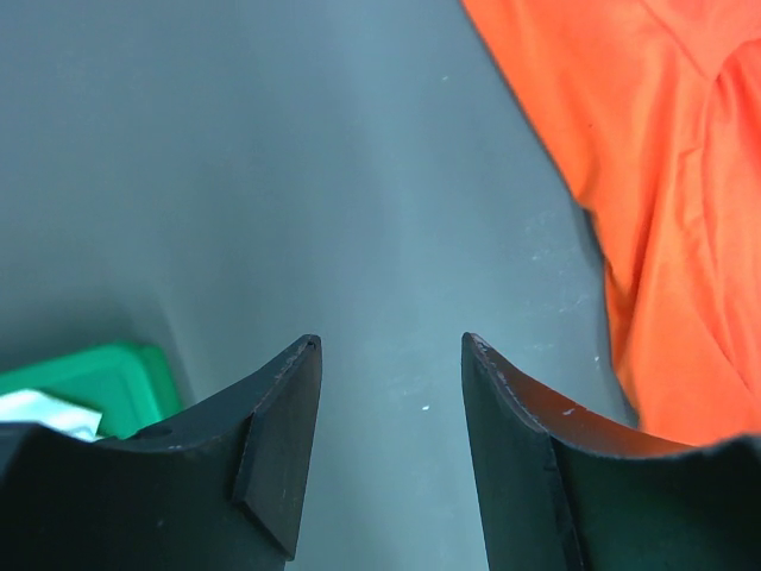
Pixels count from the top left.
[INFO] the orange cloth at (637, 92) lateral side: right
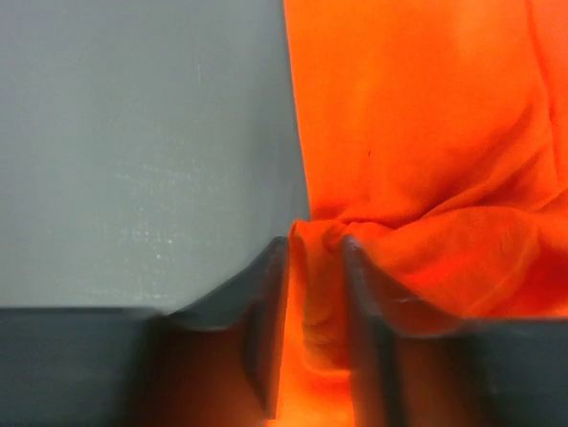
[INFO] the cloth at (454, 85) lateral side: right
